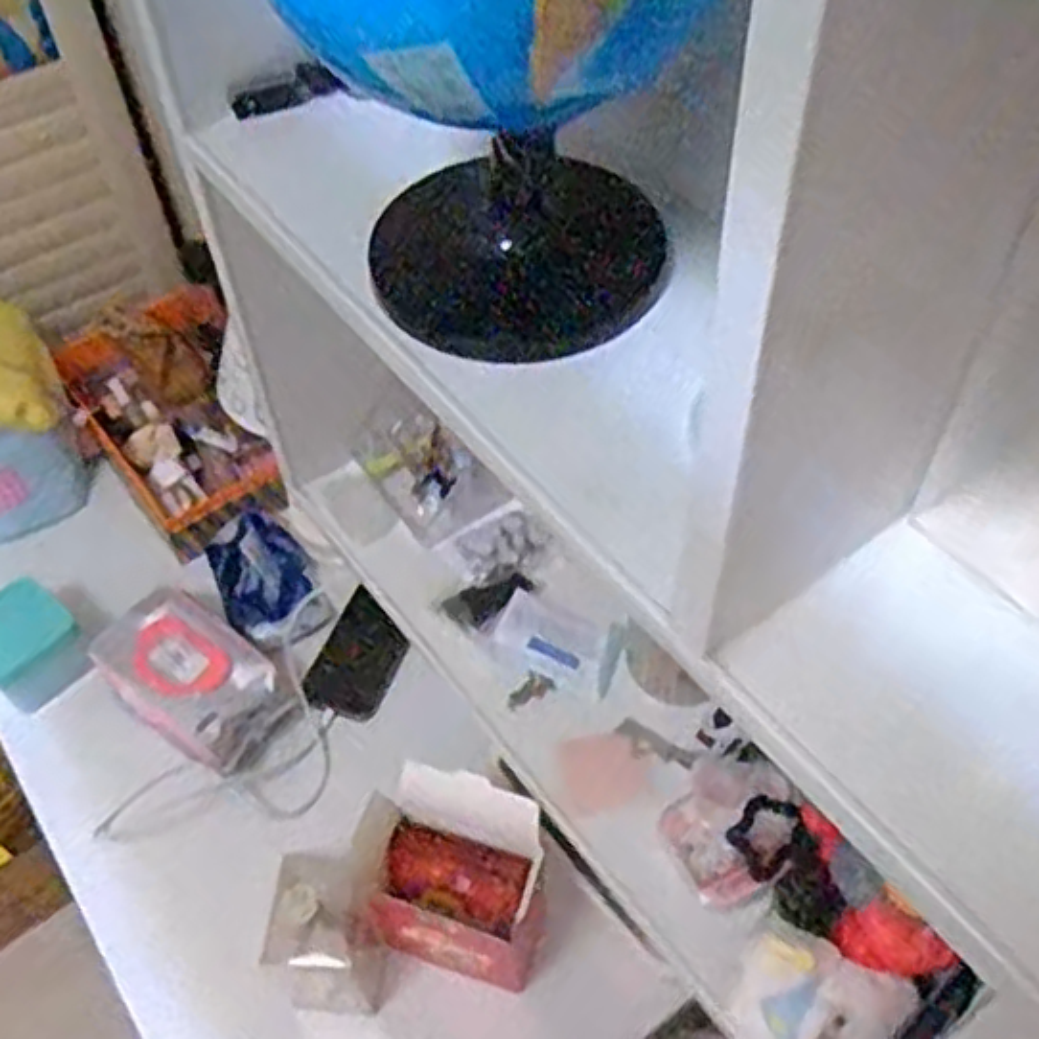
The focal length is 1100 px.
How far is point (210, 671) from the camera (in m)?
1.07
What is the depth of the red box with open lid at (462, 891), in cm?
90.9
